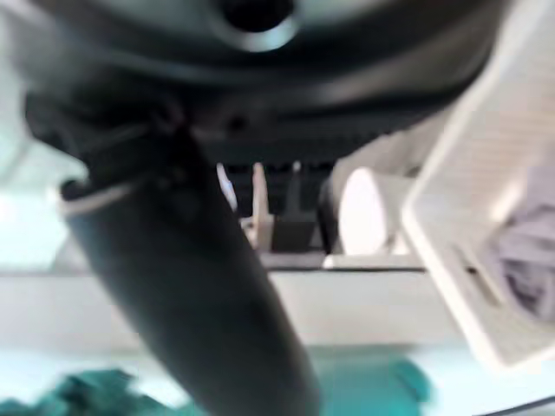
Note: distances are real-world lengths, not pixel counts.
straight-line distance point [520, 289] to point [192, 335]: 14 inches
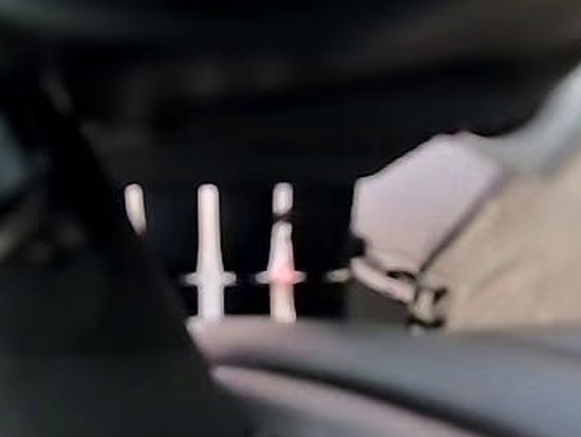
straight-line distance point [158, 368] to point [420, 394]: 2 inches
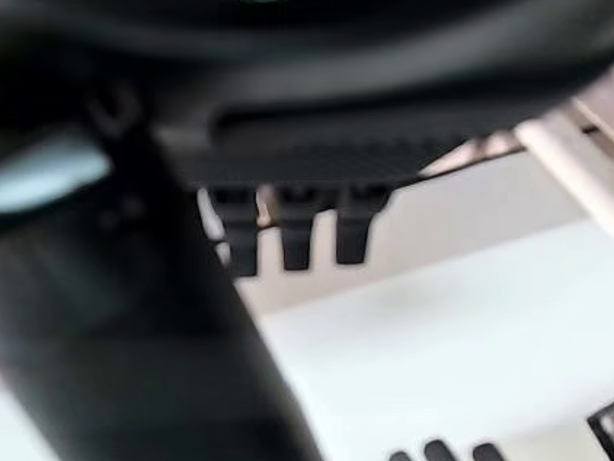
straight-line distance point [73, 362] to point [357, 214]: 5 inches
